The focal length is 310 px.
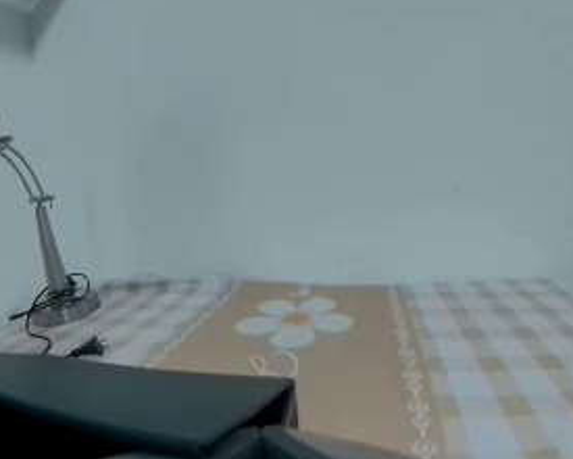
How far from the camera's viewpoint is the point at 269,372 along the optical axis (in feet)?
1.083

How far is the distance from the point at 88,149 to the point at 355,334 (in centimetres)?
75.0

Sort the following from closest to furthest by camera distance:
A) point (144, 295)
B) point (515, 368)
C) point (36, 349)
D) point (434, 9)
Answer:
point (515, 368)
point (36, 349)
point (434, 9)
point (144, 295)

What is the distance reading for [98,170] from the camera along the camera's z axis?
0.706m

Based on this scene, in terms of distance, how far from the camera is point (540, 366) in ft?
0.915

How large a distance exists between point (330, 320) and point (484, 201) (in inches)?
14.69

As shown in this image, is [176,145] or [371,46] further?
[176,145]

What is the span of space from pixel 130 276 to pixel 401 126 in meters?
0.688

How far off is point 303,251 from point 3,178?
2.562 feet

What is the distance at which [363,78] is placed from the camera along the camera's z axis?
562 mm

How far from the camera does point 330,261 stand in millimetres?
625

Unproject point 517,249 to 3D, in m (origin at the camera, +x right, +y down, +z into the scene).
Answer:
(0.453, 0.027, 0.546)

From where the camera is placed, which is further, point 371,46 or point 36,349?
point 371,46

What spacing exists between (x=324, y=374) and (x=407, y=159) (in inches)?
16.62

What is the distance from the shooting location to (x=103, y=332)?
45.8 centimetres

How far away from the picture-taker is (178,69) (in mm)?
629

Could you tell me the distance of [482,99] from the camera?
0.524 metres

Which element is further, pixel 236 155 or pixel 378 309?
pixel 236 155

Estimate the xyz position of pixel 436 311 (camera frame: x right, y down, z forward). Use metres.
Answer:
(0.233, 0.122, 0.452)

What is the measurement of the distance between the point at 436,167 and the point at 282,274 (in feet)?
1.197

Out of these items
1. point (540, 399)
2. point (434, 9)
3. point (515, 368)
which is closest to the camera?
point (540, 399)

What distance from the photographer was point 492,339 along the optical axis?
0.353 metres

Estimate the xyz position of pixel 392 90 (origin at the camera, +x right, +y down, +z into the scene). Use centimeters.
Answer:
(19.5, -25.7, 55.5)
